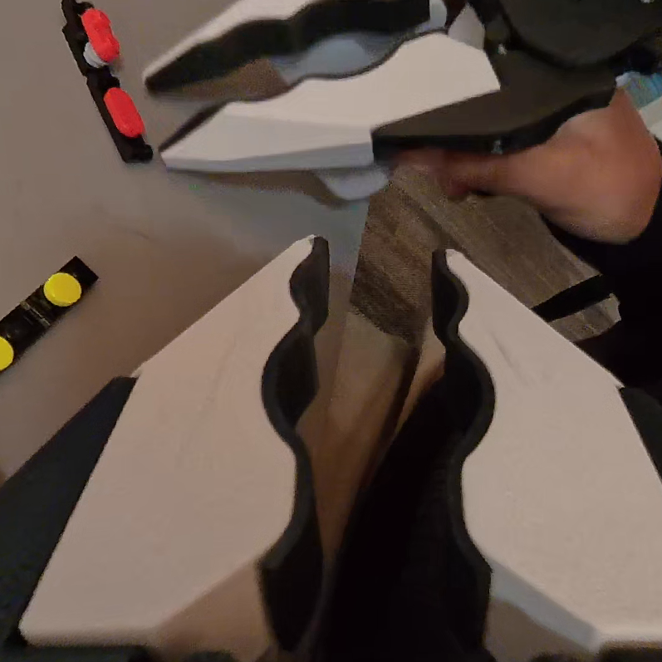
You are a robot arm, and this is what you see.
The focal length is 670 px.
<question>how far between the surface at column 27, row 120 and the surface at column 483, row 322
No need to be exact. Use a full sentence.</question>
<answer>The distance of the surface at column 27, row 120 from the surface at column 483, row 322 is about 15 cm.</answer>
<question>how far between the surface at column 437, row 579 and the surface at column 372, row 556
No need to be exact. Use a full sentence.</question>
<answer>The distance of the surface at column 437, row 579 from the surface at column 372, row 556 is about 2 cm.</answer>
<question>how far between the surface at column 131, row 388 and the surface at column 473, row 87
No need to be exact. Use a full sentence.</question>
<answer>The distance of the surface at column 131, row 388 from the surface at column 473, row 87 is about 14 cm.</answer>
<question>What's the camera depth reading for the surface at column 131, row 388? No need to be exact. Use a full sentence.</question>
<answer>The estimated depth of the surface at column 131, row 388 from the camera is 10 cm.</answer>
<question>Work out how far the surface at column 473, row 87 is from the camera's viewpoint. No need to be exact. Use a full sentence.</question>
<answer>The camera sees the surface at column 473, row 87 at a depth of 19 cm.</answer>
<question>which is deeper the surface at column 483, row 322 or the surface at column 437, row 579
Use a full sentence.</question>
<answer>Ranking the surface at column 483, row 322 and the surface at column 437, row 579 by depth, the farther comes out as the surface at column 437, row 579.</answer>
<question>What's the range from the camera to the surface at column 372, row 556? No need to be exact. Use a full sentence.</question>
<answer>From the viewpoint of this photo, the surface at column 372, row 556 is 21 cm away.</answer>
